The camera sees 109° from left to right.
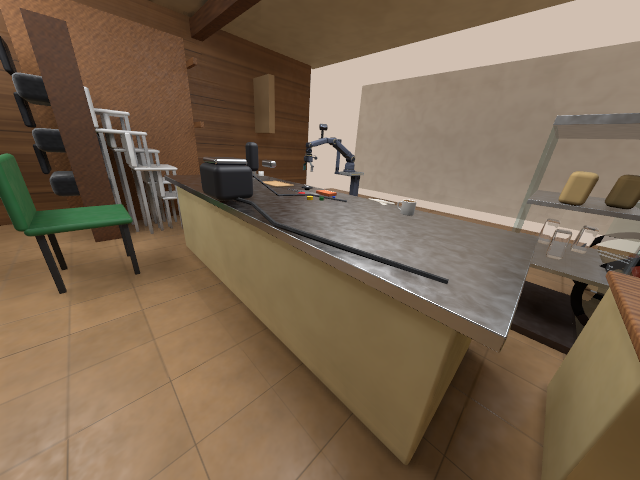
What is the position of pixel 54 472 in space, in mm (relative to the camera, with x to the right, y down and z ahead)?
(-1008, 883, 863)

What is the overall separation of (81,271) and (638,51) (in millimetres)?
8417

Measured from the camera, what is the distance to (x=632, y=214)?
1.26 meters

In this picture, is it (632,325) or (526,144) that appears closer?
(632,325)

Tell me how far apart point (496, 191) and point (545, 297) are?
4.35 m

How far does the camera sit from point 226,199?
4.830 ft

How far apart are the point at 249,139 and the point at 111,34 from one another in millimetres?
2422

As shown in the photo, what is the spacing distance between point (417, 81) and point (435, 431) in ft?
24.92

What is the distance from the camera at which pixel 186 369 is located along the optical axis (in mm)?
1285

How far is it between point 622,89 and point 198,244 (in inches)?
284.70

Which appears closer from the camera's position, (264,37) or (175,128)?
(175,128)

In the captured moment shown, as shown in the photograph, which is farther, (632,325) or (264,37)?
(264,37)

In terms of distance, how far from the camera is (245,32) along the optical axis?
4049 mm

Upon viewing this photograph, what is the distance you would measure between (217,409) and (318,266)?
0.85 metres

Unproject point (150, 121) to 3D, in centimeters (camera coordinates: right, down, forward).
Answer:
(-244.1, -170.6, 327.2)

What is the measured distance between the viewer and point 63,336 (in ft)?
4.72

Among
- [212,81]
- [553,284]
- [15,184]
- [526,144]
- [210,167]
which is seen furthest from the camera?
[526,144]

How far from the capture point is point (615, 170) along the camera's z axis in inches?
164.93

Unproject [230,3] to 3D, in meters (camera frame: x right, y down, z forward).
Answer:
(-1.104, -2.918, 2.804)

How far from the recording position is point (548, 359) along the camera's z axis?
151.9 centimetres

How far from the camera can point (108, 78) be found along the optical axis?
2868mm

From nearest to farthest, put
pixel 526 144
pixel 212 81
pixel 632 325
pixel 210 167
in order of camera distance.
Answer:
pixel 632 325
pixel 210 167
pixel 212 81
pixel 526 144

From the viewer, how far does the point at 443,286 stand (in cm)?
71.1
